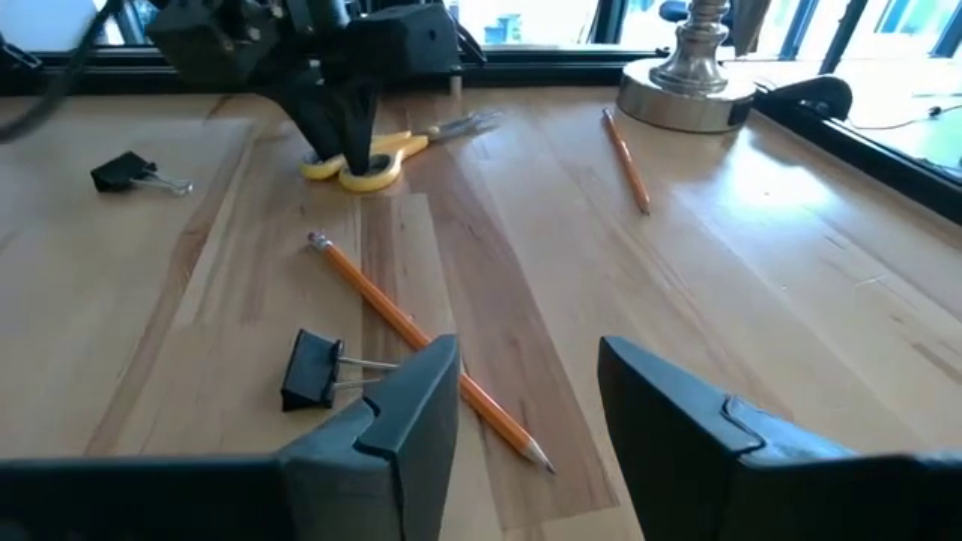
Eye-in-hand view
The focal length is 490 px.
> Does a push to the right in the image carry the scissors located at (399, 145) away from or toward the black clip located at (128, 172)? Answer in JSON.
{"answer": "away from"}
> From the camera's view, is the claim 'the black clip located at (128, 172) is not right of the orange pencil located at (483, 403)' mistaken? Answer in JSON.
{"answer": "no"}
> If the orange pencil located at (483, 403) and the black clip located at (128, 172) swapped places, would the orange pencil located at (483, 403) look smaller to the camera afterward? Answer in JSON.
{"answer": "yes"}
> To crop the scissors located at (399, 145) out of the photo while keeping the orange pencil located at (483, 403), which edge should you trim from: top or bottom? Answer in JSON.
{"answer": "top"}
